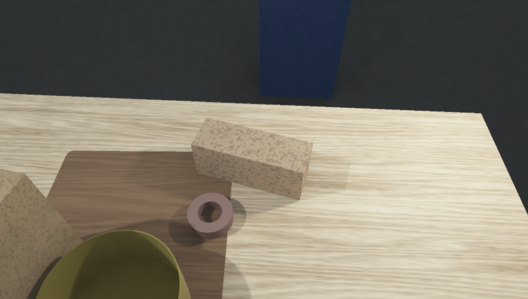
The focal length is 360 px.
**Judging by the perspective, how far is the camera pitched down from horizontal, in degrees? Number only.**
50

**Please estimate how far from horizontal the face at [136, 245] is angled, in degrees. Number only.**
90

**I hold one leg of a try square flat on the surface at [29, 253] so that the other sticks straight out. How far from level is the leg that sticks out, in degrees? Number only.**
0

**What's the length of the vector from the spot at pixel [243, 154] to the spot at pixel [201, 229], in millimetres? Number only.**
110

